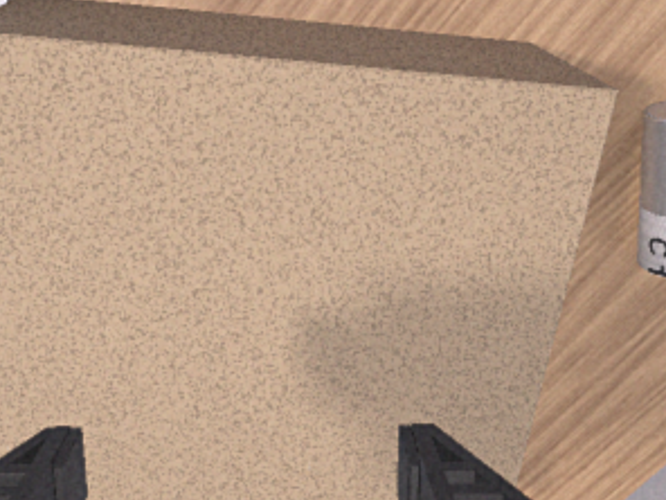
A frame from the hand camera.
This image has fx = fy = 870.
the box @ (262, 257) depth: 25.8 centimeters
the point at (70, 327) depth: 26.0 centimeters
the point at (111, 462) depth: 28.1 centimeters
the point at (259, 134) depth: 24.3 centimeters
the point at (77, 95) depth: 23.3 centimeters
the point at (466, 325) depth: 27.5 centimeters
